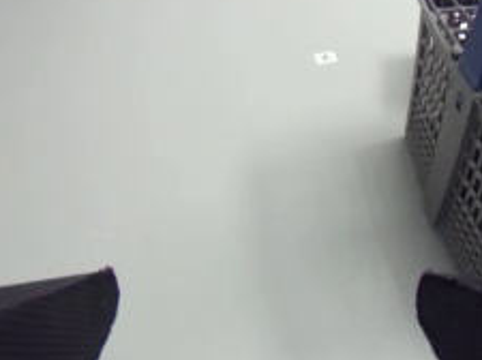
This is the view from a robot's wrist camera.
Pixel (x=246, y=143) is 0.0 inches above the table.
